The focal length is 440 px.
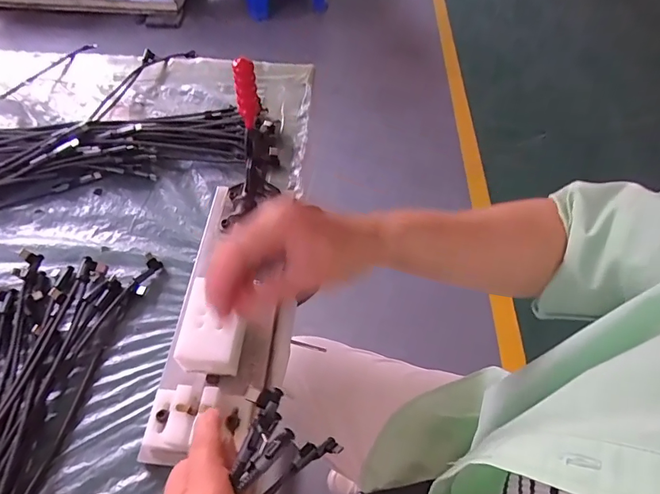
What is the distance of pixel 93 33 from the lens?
6.520 feet

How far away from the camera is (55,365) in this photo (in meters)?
0.36

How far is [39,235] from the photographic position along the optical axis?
1.383 feet

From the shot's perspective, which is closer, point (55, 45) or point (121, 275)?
point (121, 275)

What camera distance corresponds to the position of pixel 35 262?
1.287ft

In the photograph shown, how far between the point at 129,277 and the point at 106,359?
3.05 inches

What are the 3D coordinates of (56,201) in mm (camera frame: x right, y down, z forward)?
(-277, -46, 446)

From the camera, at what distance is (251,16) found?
76.11 inches

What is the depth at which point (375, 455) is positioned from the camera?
51.6 cm

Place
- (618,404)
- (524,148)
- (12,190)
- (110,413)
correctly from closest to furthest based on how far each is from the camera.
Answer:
(618,404) → (110,413) → (12,190) → (524,148)

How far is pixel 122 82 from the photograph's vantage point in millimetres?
545

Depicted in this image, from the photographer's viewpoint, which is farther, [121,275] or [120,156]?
[120,156]

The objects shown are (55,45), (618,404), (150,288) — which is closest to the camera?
(618,404)

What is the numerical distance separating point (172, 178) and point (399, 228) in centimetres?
27.7

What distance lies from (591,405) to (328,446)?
0.19 m

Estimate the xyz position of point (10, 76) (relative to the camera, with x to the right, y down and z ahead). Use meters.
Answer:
(-0.396, -0.212, 0.546)

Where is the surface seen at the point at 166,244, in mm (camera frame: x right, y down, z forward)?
(-156, -2, 421)

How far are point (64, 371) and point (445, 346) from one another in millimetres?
753

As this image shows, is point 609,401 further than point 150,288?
No

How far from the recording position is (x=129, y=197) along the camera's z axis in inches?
17.75

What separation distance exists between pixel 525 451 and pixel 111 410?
0.29 meters

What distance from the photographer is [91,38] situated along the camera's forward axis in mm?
2003

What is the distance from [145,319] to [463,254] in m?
0.27
